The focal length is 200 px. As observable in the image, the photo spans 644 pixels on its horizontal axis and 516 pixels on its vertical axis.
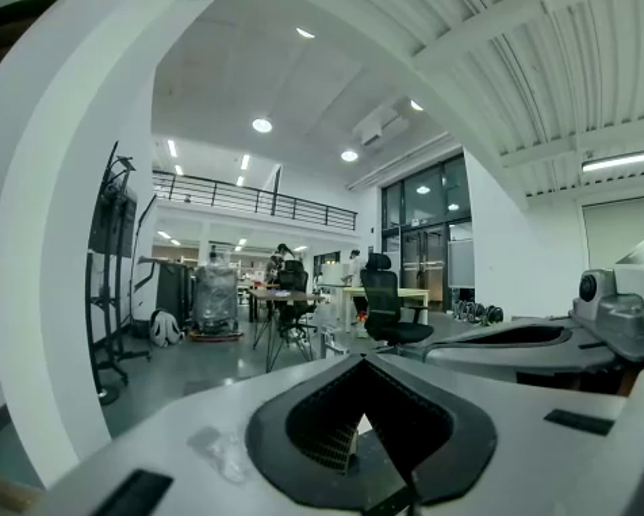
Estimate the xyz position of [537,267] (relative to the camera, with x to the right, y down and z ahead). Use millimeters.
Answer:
(4109, 199, 2630)

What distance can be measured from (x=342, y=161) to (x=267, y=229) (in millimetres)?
3655

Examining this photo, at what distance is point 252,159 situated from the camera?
683.8cm

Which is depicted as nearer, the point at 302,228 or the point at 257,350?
the point at 257,350

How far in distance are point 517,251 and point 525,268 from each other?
0.40m

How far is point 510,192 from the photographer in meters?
2.38

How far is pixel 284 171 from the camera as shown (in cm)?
695.5

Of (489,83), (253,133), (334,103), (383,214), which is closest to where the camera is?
(489,83)

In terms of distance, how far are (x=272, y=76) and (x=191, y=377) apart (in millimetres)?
5722

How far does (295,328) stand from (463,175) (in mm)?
5572

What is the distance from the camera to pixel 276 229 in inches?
241.52

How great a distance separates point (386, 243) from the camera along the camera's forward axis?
6860 millimetres

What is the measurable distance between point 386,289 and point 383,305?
191 millimetres

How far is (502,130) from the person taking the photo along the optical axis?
4.901 ft

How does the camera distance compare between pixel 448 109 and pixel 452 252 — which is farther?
pixel 452 252

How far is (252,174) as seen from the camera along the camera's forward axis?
7731mm

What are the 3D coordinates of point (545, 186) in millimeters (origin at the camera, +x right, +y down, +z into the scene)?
(3964, -1342, 2240)

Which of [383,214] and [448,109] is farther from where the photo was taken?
[383,214]

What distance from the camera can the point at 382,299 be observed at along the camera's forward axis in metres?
1.99

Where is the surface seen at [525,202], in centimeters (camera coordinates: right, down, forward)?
(381.5, -109.0, 265.7)

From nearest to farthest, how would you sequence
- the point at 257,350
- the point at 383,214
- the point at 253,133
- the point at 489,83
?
the point at 489,83 < the point at 257,350 < the point at 253,133 < the point at 383,214

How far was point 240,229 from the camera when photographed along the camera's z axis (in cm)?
593.7

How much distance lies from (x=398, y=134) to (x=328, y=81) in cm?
259.1
